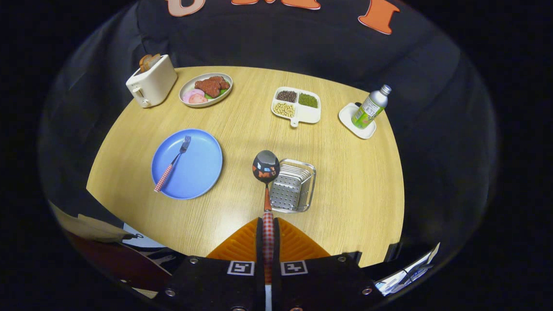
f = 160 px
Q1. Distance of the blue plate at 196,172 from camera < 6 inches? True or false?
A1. false

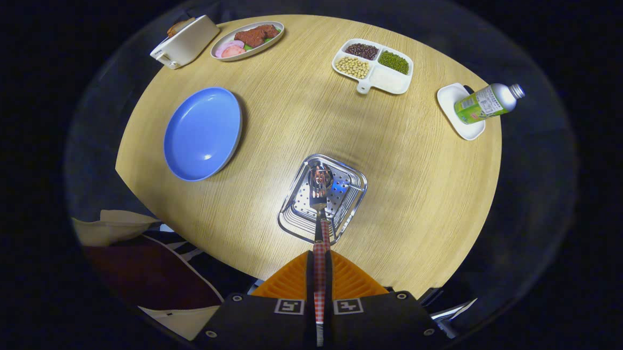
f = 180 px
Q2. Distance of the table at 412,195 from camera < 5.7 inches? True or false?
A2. false

